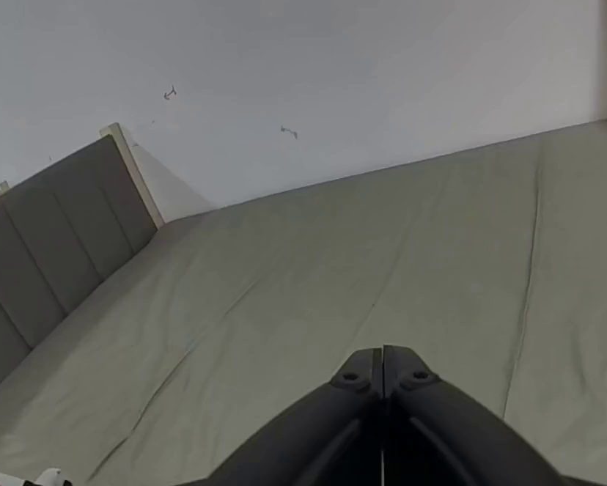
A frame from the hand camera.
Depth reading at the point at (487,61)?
~34.0 inches
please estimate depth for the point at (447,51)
~34.8 inches
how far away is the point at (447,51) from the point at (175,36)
~30.2 inches
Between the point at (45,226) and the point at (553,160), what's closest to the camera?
the point at (553,160)
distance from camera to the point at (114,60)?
~46.6 inches
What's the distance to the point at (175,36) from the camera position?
~42.4 inches
